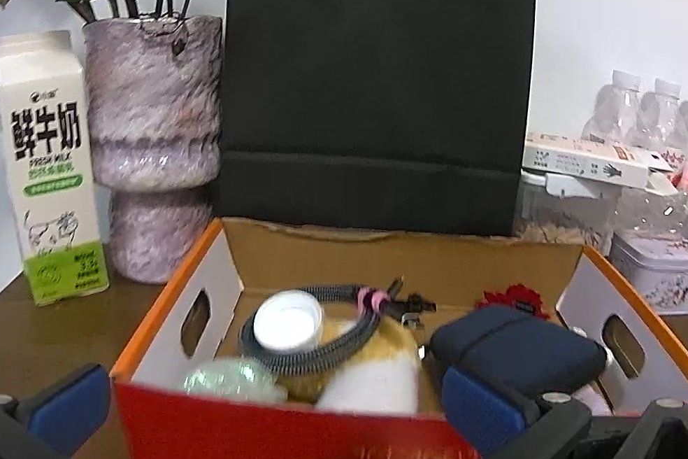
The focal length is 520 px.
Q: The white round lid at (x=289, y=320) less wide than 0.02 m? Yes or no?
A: No
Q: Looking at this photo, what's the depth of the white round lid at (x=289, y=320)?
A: It's 30.4 cm away.
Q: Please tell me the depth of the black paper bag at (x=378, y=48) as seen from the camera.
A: Maybe 38.9 cm.
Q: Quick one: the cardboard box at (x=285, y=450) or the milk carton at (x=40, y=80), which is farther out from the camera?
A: The milk carton is deeper.
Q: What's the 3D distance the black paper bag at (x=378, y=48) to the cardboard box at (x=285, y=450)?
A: Estimated: 30.5 cm.
